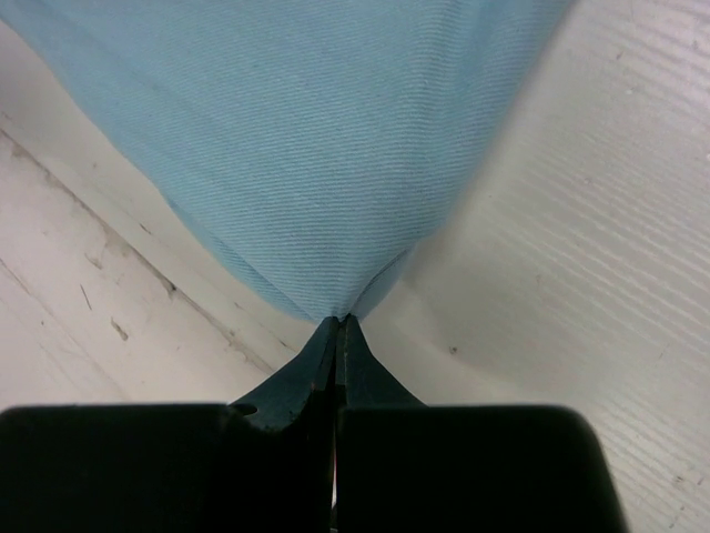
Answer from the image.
**Please report the distance between the lens and the point at 687,309.**
0.143 m

**Please report the distance between the lens and the point at 49,177.**
0.295 m

**Please report the distance between the lens and the point at 463,32.**
0.152 m

**Please report the distance between the lens and the point at 667,181.**
0.140 m

**Please report the distance between the lens and the point at 229,312.**
0.239 m

